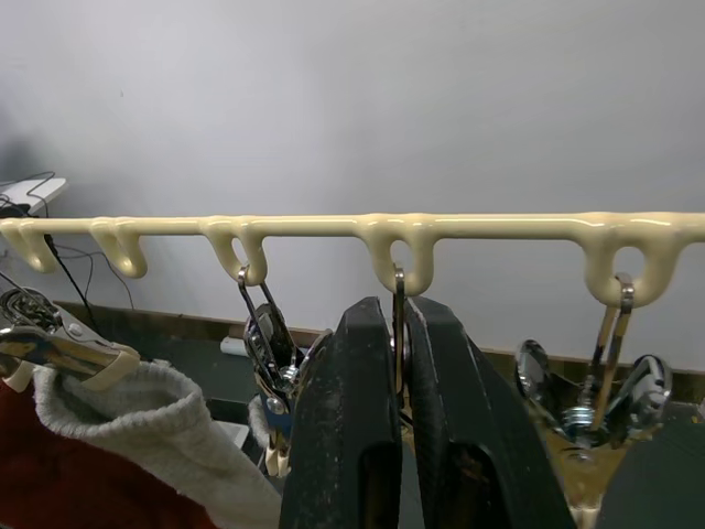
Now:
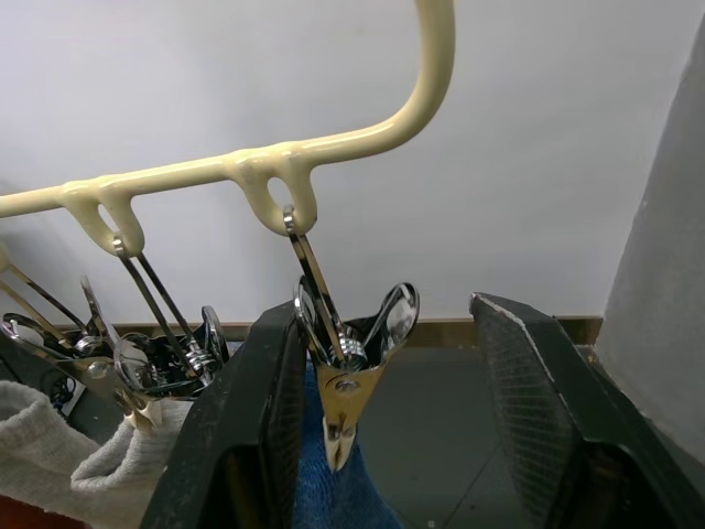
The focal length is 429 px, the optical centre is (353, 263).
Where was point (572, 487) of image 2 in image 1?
on the gripper
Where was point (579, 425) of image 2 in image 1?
on the gripper
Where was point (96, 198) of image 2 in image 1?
moved
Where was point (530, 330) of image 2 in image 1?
on the gripper
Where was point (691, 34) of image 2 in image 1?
out of view
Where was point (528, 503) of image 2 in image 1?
on the gripper
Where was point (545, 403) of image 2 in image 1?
on the gripper
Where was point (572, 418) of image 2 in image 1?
on the gripper
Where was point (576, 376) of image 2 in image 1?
on the gripper
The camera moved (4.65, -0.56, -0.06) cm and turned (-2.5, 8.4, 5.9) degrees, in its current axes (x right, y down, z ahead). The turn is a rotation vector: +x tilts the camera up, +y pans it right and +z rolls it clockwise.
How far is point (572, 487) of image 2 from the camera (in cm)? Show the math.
In image 1: it moves with the camera, so can't triangulate
Estimated depth ≈ 6.3 cm
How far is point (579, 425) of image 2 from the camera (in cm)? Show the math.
In image 1: it moves with the camera, so can't triangulate
Estimated depth ≈ 6.0 cm
